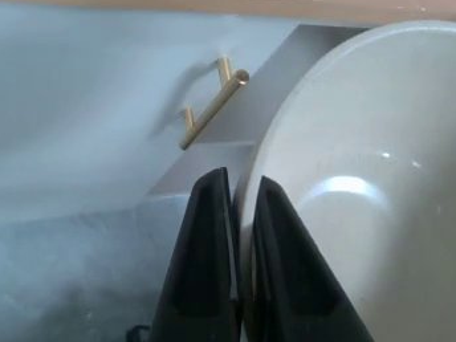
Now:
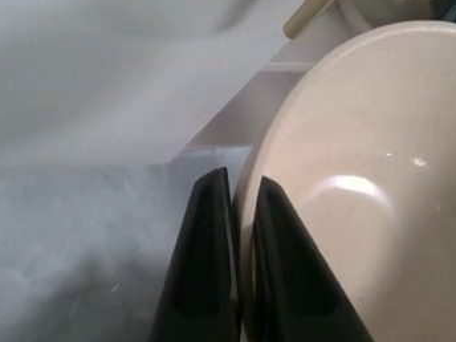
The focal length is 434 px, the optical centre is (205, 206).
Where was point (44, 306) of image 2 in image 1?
[33, 327]
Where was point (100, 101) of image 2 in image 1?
[76, 176]
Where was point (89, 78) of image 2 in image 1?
[69, 166]
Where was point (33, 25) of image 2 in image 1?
[37, 149]
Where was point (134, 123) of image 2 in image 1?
[102, 185]
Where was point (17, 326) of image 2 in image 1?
out of view
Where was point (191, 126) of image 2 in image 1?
[146, 184]
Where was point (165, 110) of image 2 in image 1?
[123, 177]
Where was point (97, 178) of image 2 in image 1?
[77, 220]
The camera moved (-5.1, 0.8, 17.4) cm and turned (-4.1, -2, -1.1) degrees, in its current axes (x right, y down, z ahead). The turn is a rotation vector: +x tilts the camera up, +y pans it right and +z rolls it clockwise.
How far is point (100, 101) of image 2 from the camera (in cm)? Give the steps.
In image 1: (76, 176)
Lens distortion: small
Without the rotation = (76, 176) rotated by (4.1, 2, 1.1) degrees = (92, 143)
Parallax in y = 143 - 101 = 42 px
Pixels from centre = 143 - 206 = -63 px
Depth = (focal length * move down - pixels from centre * move ahead) / parallax = (434 * 0.8 - (-63) * 17.4) / 42 = (347.2 - (-1096.2)) / 42 = 1443.4 / 42 = 34.4 cm
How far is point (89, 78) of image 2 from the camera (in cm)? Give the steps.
In image 1: (69, 166)
Lens distortion: small
Without the rotation = (69, 166) rotated by (4.1, 2, 1.1) degrees = (85, 133)
Parallax in y = 133 - 78 = 55 px
Pixels from centre = 133 - 206 = -73 px
Depth = (focal length * move down - pixels from centre * move ahead) / parallax = (434 * 0.8 - (-73) * 17.4) / 55 = (347.2 - (-1270.2)) / 55 = 1617.4 / 55 = 29.4 cm
